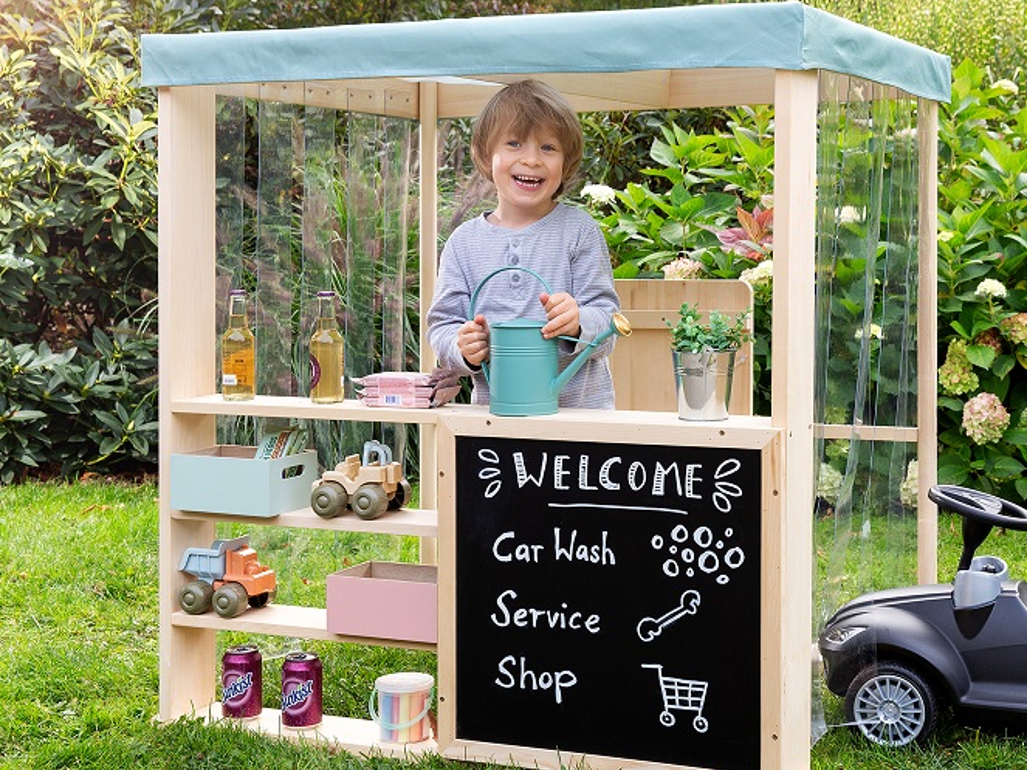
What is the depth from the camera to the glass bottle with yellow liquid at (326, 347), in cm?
373.6
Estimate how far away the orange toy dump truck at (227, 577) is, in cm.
379.7
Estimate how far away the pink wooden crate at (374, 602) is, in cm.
360.9
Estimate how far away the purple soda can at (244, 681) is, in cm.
374.8
